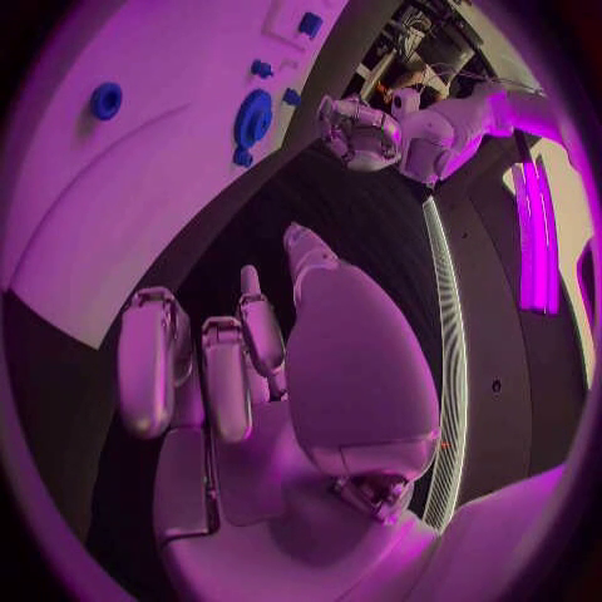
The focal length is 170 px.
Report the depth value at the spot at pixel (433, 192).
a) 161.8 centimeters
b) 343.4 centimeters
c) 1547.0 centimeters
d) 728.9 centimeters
a)
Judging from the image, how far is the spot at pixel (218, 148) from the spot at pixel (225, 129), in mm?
18 millimeters
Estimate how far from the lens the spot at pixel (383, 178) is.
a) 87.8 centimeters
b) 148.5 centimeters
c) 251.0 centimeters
b)
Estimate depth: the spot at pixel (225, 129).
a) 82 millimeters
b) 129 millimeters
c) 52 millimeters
b)
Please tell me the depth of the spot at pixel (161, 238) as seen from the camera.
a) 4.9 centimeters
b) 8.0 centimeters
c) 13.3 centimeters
c)
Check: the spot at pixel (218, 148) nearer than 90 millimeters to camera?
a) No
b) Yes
a)
